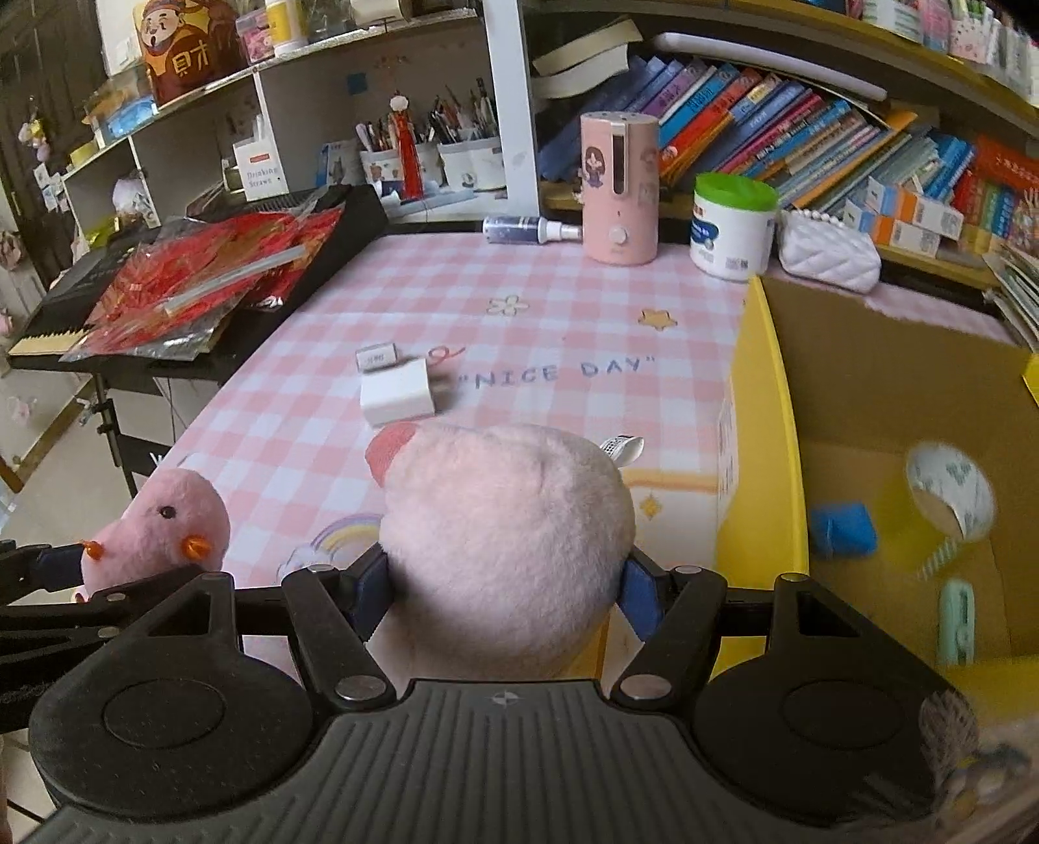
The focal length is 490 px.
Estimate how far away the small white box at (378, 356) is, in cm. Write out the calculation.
Physical size ~ 3.2 cm
Endpoints: (356, 362), (398, 352)
Size in pixels = sqrt((398 - 356)**2 + (362 - 352)**2) = 43 px
Distance from the camera = focal length * physical size / size in pixels = 490 * 3.2 / 43 = 36.5 cm
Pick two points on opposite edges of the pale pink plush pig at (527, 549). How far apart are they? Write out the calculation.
Physical size ~ 6.1 cm
Endpoints: (387, 549), (632, 549)
Size in pixels = 632 - 387 = 245 px
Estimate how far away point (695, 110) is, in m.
0.48
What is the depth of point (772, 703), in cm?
5.0
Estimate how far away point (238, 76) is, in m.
0.54
